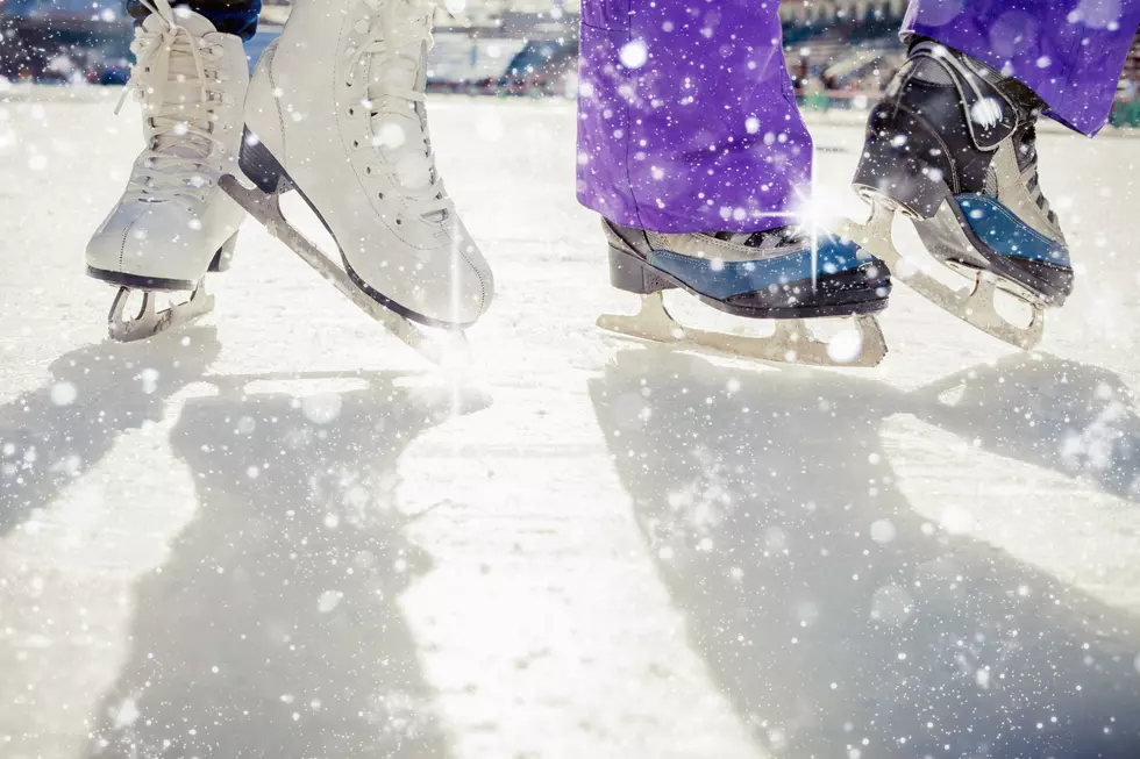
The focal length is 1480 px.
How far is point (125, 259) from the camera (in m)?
1.327
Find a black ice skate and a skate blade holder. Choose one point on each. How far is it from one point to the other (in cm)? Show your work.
Black ice skate: pixel (964, 188), depth ≈ 138.1 cm
Skate blade holder: pixel (756, 348), depth ≈ 139.4 cm
Difference across the image ≈ 24.3 cm
Depth difference = 139.4 − 138.1 = 1.3 cm
Distance = √(difference across the image² + depth difference²) = √(24.3² + 1.3²) = 24.3 cm
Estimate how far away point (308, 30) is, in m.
1.300
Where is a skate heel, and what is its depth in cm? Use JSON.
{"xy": [902, 164], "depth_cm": 136.8}
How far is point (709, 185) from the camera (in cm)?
133.7
